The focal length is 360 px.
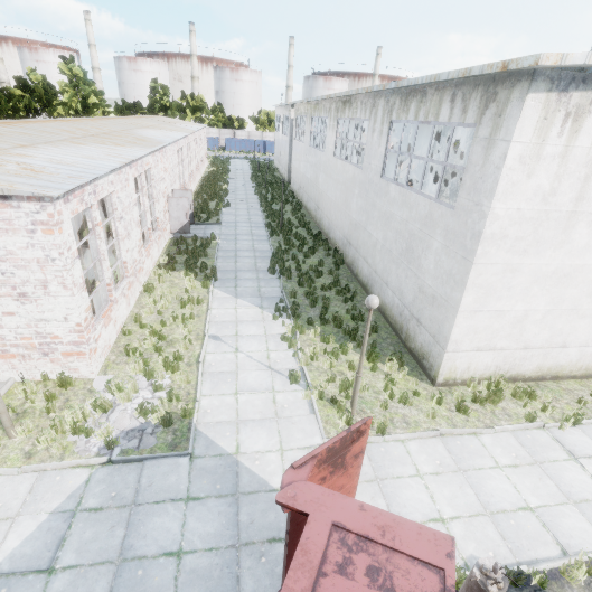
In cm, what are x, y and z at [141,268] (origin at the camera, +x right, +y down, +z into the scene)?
(-648, -115, 1523)

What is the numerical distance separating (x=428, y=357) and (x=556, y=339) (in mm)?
3723

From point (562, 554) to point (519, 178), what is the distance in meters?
7.61

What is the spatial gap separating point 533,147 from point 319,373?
7.73 meters

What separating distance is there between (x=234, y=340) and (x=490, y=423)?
26.4ft

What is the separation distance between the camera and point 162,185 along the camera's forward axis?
2008cm

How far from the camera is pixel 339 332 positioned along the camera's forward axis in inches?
513

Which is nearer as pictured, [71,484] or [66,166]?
[71,484]

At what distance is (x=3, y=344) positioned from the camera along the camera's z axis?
9.24m

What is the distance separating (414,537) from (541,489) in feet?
20.1

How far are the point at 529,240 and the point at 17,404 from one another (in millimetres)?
13380

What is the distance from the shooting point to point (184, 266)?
1770 centimetres

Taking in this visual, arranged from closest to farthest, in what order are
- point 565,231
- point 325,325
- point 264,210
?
point 565,231, point 325,325, point 264,210

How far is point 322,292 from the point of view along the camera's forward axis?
52.6 ft

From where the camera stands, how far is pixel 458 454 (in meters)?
8.35

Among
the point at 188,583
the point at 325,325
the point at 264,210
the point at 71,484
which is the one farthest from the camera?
the point at 264,210

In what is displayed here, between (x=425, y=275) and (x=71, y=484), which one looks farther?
(x=425, y=275)

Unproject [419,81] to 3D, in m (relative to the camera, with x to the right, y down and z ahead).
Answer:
(3.63, -6.29, 10.72)

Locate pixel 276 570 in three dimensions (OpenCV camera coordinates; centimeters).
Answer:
(-32, 469, 594)

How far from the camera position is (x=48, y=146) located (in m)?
12.8

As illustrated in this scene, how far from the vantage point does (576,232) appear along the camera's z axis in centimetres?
886

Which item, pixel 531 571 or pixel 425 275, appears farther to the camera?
pixel 425 275

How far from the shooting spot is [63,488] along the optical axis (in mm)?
7067
